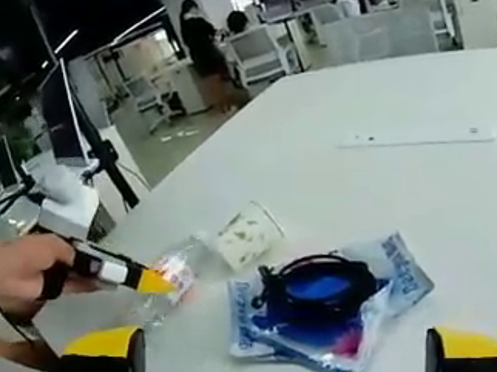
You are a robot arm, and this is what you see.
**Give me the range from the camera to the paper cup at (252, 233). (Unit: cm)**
About 41.1cm.

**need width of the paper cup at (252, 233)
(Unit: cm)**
About 8.3cm.

